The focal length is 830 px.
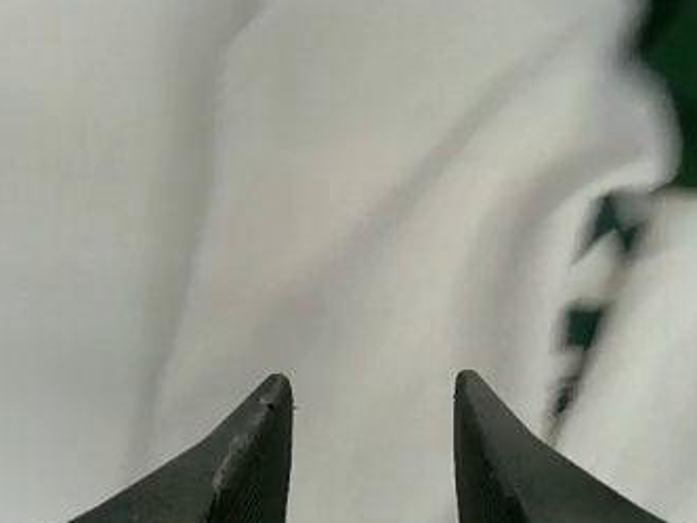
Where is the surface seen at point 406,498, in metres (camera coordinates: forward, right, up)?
(0.260, 0.018, -0.076)

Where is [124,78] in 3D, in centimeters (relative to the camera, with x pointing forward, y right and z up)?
(26.6, -7.1, 5.8)

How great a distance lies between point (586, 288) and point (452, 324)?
0.140 feet

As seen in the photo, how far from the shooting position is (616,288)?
9.83 inches

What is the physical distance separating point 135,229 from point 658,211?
16.4cm

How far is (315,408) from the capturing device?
0.262 metres

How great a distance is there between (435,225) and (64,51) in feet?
0.430

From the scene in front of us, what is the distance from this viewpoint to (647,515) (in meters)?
0.082

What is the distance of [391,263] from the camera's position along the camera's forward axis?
0.846ft

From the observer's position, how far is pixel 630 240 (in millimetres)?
248

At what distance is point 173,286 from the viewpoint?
0.874ft

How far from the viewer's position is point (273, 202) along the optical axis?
26.1 cm

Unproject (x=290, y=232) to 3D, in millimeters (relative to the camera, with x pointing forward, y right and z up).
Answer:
(261, -18, 9)

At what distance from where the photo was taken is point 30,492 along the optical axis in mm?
274

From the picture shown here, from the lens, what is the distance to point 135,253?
26.7 cm

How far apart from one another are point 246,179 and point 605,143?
111 mm

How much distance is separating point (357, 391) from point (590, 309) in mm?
77

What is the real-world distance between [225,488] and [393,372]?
0.170 meters
